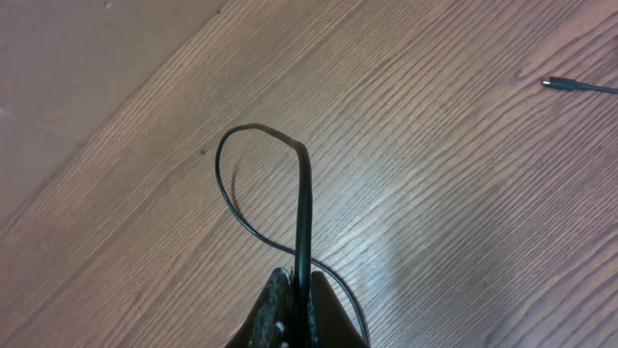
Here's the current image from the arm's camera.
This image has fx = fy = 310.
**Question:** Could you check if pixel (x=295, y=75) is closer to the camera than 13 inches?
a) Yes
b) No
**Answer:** b

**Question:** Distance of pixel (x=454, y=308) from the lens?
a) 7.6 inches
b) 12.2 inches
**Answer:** b

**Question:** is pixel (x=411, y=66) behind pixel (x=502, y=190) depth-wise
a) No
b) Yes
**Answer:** b

